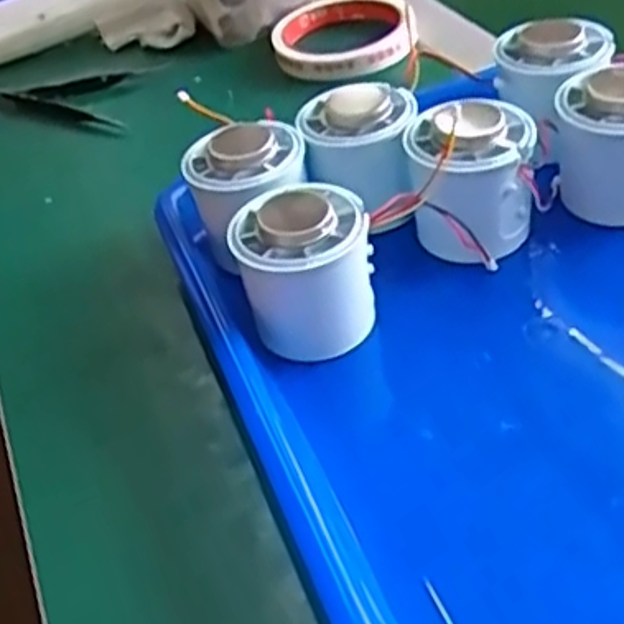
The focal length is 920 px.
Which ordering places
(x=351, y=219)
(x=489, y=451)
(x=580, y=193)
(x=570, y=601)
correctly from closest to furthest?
(x=570, y=601) < (x=489, y=451) < (x=351, y=219) < (x=580, y=193)

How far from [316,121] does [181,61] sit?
23.8 cm

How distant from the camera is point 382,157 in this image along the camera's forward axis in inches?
15.74

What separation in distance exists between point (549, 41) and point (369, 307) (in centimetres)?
15.7

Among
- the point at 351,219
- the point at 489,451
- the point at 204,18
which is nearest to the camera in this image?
the point at 489,451

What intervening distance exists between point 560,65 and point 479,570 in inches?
9.46

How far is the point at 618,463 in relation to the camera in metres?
0.31

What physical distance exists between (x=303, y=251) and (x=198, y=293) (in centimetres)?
7.1

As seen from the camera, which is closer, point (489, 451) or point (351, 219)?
point (489, 451)

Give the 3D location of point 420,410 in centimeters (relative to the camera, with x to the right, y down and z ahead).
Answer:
(4.1, 3.7, 34.6)

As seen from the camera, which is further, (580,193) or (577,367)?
(580,193)

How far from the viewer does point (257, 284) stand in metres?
0.36

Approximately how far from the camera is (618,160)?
15.42 inches

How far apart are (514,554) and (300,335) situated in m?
0.12

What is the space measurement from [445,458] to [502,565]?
0.05 meters

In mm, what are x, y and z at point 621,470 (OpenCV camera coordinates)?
(103, 53, 310)

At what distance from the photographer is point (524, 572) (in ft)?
0.95

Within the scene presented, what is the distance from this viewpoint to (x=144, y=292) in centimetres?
45.0

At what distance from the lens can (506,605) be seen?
0.28m

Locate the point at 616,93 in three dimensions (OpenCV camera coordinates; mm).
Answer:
(127, -91, 380)

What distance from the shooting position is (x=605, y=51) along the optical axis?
42.2 cm

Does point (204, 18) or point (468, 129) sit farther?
point (204, 18)

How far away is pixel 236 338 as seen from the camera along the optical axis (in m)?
0.37
